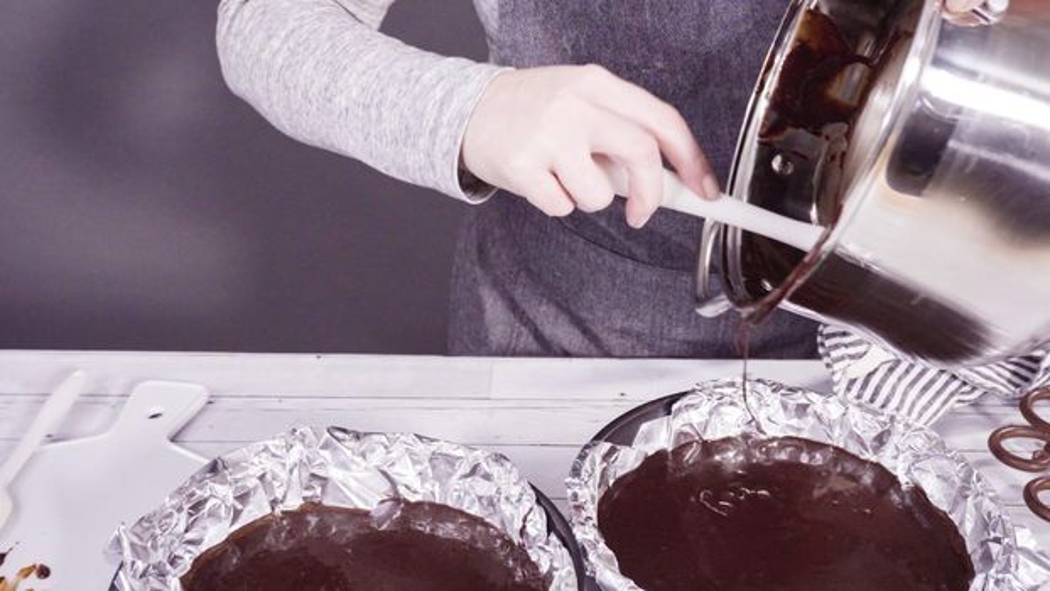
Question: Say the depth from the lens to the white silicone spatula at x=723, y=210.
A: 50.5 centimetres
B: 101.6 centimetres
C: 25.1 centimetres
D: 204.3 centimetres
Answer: B: 101.6 centimetres

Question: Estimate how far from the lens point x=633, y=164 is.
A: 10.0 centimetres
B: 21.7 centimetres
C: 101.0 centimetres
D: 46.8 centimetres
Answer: C: 101.0 centimetres

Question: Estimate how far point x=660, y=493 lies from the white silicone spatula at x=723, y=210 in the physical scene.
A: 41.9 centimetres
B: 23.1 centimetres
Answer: B: 23.1 centimetres

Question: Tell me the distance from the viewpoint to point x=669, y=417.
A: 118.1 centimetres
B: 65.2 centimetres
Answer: A: 118.1 centimetres

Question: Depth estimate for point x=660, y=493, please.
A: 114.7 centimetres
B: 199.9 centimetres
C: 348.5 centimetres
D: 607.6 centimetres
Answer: A: 114.7 centimetres

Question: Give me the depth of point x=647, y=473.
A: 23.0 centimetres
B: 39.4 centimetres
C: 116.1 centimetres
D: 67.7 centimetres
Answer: C: 116.1 centimetres

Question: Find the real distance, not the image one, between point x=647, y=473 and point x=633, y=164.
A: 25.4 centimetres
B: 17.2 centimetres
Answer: A: 25.4 centimetres

